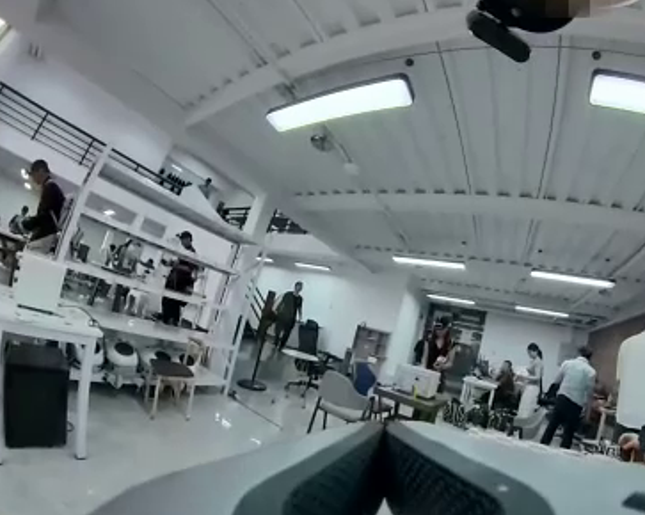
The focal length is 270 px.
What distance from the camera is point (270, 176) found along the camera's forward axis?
3892 millimetres

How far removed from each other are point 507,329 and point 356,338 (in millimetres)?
3145

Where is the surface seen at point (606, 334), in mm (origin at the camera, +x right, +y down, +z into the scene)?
(5778, 1451, 3446)

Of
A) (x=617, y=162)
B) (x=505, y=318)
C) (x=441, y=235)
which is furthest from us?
(x=505, y=318)

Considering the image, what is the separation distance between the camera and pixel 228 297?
356.2 cm

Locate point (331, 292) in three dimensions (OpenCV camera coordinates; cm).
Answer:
(16.4, 67.9, 527.5)

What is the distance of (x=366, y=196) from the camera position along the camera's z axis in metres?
3.578

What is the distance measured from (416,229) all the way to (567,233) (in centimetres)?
221.6

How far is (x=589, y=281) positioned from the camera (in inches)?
99.20

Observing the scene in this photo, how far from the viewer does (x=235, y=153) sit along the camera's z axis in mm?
3454

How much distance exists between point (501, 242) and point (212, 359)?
4440mm

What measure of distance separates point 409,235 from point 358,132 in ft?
7.580

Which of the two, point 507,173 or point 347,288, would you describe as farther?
point 347,288

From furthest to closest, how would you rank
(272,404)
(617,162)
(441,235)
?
(441,235), (272,404), (617,162)

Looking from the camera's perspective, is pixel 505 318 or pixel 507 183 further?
pixel 505 318

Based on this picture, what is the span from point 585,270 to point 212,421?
218.51 inches

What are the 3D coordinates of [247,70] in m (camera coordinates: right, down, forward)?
(-0.686, -1.598, 2.131)

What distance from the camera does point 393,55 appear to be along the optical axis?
1.602 metres

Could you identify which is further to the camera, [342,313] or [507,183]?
[342,313]

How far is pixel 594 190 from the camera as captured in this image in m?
1.768

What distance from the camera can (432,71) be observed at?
1.592m

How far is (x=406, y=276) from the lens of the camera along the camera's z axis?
4840mm

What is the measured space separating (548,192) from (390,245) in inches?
117.69
